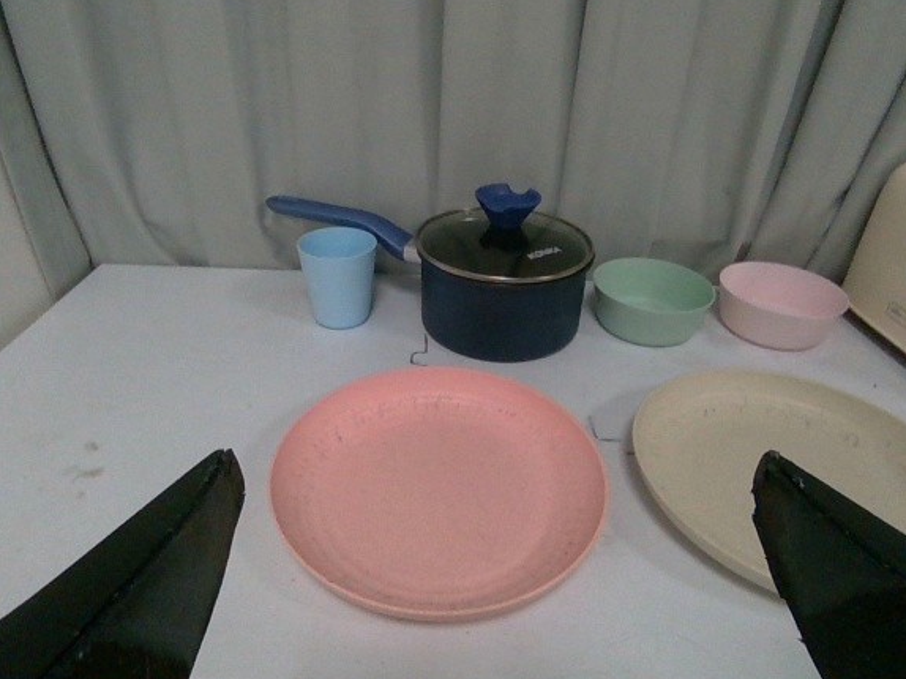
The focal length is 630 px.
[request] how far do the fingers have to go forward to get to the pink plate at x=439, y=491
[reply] 24.4 cm
